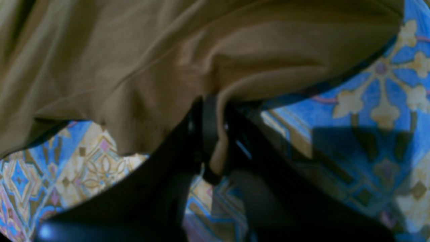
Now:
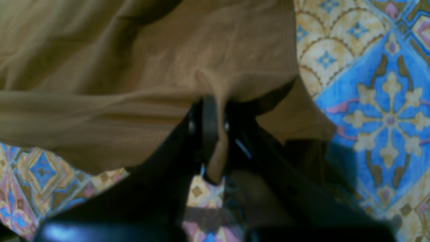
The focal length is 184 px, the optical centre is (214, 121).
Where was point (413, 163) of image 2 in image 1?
[422, 124]
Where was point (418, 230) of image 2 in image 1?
out of view
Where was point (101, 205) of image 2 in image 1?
on the gripper
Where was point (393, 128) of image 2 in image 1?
[387, 78]
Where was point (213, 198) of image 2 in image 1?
hidden
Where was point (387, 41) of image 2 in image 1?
out of view
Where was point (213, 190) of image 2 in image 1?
hidden
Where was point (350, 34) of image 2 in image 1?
out of view
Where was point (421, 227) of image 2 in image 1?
out of view
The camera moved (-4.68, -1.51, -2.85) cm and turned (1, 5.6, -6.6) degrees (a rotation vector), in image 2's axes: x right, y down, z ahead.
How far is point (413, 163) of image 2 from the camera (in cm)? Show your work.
In image 1: (422, 124)
Lens distortion: too large to triangulate
Depth by eye ~ 12.6 cm
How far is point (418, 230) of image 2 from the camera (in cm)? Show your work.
In image 1: out of view, so can't triangulate
Depth by eye ~ 12.4 cm
